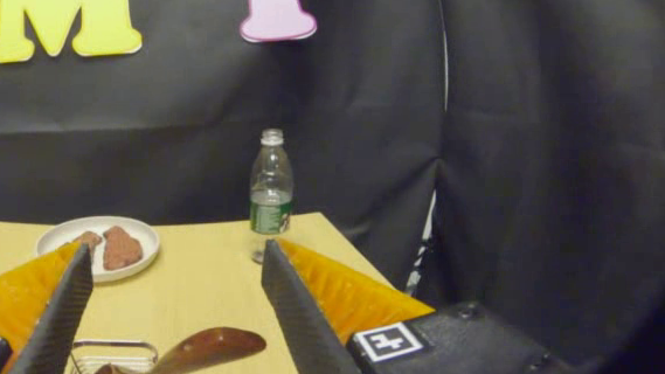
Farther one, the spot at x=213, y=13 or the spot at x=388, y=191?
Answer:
the spot at x=388, y=191
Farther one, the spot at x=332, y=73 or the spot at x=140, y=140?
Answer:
the spot at x=332, y=73
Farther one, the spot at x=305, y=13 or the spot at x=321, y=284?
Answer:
the spot at x=305, y=13
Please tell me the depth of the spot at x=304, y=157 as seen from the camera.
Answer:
about 76.0 cm
